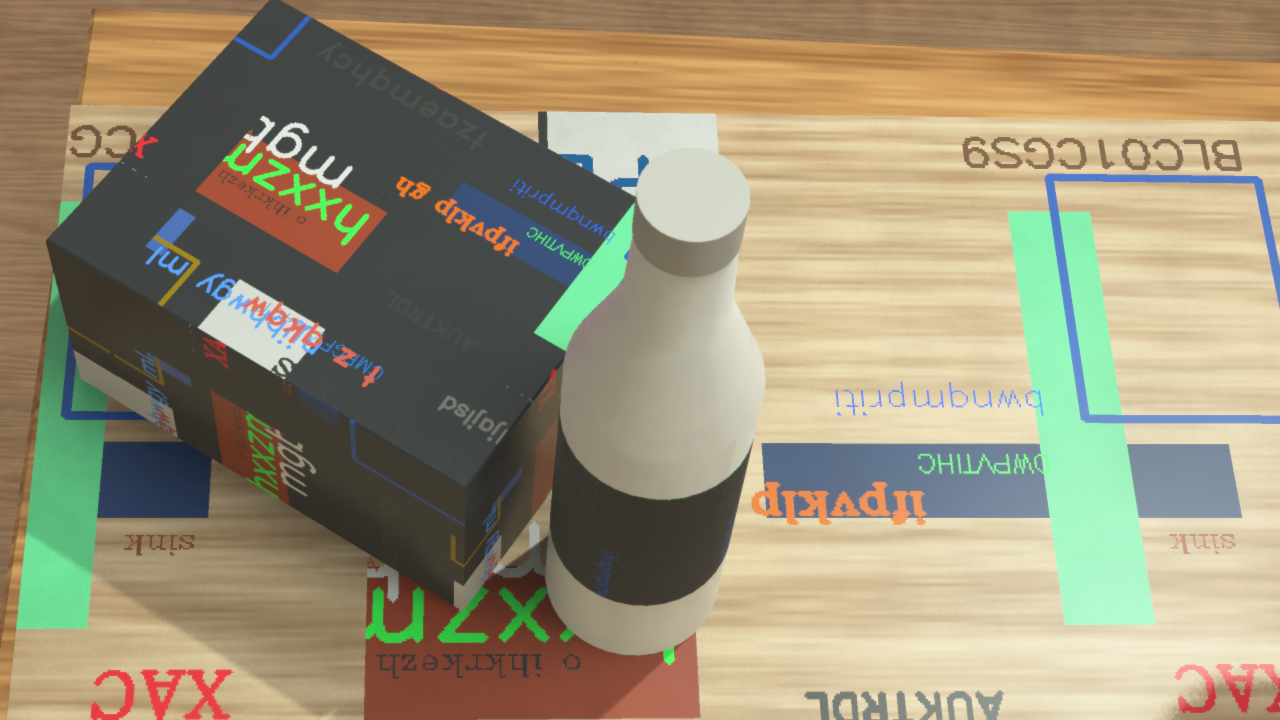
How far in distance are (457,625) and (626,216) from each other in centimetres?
15.0

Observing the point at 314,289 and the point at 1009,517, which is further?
the point at 1009,517

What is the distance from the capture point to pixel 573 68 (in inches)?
36.75

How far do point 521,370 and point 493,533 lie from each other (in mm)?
66

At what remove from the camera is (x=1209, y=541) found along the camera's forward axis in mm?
846

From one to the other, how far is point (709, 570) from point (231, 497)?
0.572 feet

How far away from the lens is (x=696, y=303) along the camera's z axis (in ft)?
2.11

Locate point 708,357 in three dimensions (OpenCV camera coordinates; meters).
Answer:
(0.019, -0.001, 0.668)

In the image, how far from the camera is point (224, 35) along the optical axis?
92.9 cm

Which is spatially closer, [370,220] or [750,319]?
[370,220]

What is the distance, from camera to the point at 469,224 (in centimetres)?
78.4

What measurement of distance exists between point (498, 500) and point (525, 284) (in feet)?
0.23

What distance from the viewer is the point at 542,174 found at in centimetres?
79.6

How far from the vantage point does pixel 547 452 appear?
2.634ft

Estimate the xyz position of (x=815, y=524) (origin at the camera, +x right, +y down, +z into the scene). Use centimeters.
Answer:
(6.2, 5.8, 83.8)

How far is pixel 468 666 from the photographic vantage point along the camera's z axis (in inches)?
31.56
